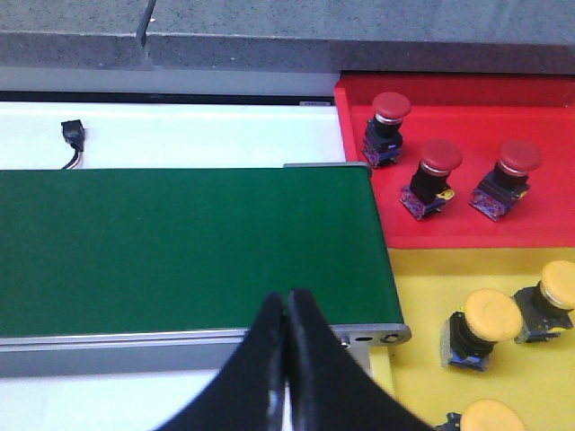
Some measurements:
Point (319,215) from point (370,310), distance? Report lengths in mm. 89 mm
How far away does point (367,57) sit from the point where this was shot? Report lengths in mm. 495 mm
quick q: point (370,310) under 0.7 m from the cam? yes
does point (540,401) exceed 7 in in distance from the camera yes
